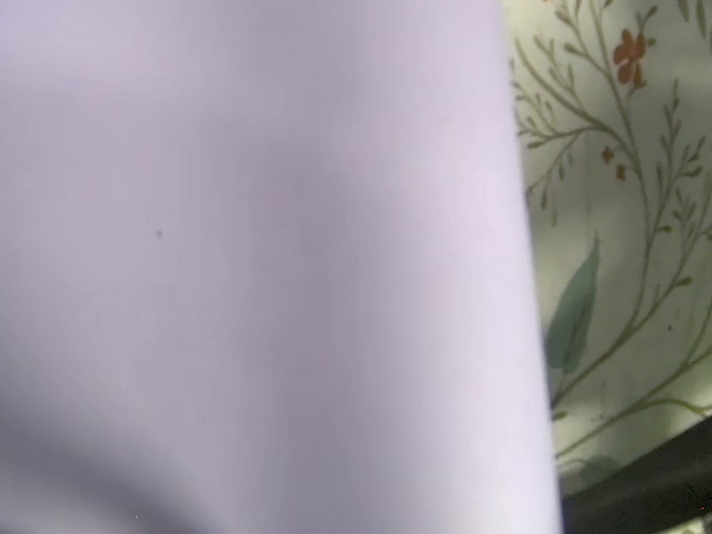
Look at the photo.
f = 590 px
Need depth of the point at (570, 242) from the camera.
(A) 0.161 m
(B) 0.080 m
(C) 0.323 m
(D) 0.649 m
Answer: A
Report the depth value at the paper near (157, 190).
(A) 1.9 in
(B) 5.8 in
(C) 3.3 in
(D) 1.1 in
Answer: C
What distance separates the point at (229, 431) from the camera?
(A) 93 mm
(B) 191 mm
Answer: A
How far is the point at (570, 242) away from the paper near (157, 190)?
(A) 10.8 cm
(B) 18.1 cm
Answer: A
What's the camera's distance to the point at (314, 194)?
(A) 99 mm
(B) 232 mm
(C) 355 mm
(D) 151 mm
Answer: A
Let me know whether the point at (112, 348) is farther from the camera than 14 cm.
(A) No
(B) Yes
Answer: A
